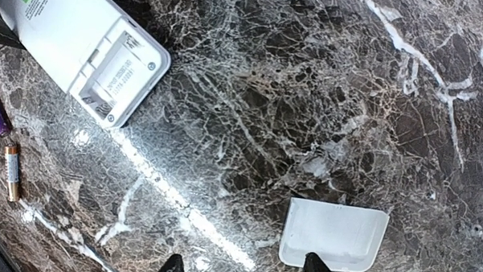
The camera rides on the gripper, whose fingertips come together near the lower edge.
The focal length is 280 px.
Q1. is the battery at pixel (11, 150) on the gripper's right side
[A] Yes
[B] No
A1. B

Q2. Determine if the end effector, advanced 4 centimetres along its pointing direction, would still be short of the battery at pixel (11, 150).
[A] No
[B] Yes
A2. B

Q3. vertical distance from gripper axis to the battery at pixel (11, 150) (gripper frame)? Measure in centimeters.
A3. 0.6 centimetres up

